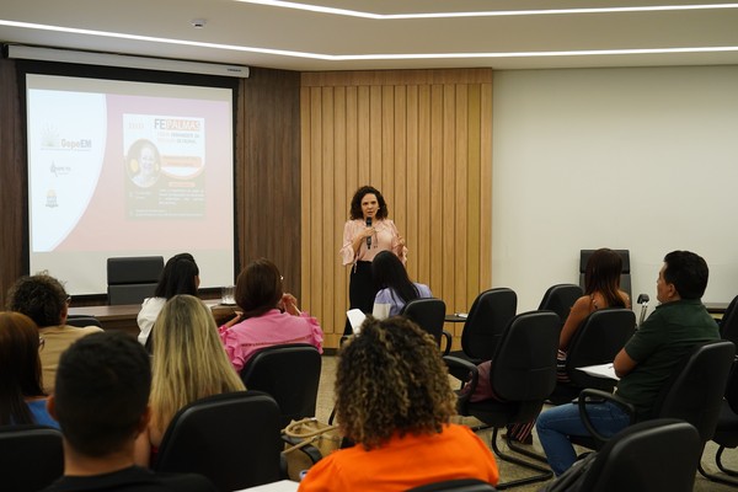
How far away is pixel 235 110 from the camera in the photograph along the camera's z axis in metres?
7.84

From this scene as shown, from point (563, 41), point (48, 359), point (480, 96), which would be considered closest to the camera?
point (48, 359)

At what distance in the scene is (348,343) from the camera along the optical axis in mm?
1876

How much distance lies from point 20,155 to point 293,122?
8.67 feet

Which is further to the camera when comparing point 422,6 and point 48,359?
point 422,6

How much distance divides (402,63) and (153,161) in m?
2.62

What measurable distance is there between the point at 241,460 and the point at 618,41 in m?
5.65

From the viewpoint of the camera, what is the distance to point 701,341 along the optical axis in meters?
3.26

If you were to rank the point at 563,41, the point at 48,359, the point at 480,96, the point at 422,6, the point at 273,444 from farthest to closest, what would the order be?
the point at 480,96, the point at 563,41, the point at 422,6, the point at 48,359, the point at 273,444

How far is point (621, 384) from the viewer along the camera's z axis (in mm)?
3430

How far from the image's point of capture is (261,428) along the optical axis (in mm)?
2340

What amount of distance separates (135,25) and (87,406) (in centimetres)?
527

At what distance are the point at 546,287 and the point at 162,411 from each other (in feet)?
20.8

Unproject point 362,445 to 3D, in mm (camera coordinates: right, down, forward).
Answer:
(-15, 453, 1767)

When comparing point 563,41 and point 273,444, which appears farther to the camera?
point 563,41

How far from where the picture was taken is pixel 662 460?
1.90 metres

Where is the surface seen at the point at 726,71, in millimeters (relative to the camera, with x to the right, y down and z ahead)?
(3662, -1784, 7988)

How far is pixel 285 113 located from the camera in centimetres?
805

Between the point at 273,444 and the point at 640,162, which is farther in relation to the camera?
the point at 640,162

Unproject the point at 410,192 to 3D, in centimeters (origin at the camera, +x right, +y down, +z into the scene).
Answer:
(43, -56, 812)

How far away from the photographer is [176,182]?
7.67m

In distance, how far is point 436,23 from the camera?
6141 millimetres

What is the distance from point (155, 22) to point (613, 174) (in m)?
4.80
